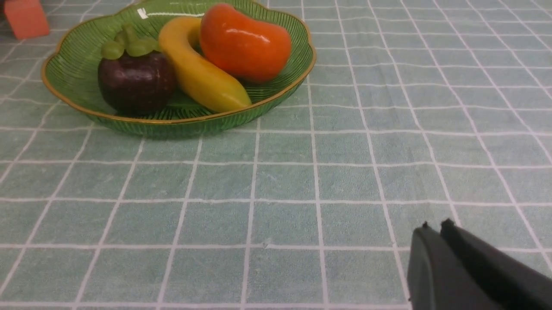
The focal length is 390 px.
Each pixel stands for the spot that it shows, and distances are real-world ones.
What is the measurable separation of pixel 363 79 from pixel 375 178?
0.493ft

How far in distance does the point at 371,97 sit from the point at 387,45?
0.400 feet

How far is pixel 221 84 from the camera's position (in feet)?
1.122

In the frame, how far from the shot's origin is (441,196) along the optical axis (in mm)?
290

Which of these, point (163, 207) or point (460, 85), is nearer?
point (163, 207)

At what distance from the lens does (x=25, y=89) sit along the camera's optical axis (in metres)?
0.386

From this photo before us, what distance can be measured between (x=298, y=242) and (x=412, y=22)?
0.390m

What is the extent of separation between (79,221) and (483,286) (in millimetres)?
261

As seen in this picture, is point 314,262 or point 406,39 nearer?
point 314,262

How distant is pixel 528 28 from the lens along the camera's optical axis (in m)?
0.510

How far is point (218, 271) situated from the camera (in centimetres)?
24.2

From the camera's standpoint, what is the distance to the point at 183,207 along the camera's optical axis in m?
0.279

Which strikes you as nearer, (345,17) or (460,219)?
(460,219)

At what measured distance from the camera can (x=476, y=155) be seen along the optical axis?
32.4 centimetres

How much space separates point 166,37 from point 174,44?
0.059 ft

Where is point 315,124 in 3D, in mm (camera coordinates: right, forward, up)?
(28, 351, 34)

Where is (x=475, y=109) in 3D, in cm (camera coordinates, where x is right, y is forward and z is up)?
(18.0, 37.2, 5.0)

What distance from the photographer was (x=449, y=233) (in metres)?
0.104

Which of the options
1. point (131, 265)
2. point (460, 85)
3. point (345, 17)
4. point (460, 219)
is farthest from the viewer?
point (345, 17)

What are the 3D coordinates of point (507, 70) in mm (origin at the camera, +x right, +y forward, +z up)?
(242, 427, 99)

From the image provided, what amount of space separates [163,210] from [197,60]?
14.9cm

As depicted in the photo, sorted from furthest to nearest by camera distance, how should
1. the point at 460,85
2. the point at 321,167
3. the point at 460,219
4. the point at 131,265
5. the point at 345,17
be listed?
the point at 345,17
the point at 460,85
the point at 321,167
the point at 460,219
the point at 131,265

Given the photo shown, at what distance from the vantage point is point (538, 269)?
0.806 feet
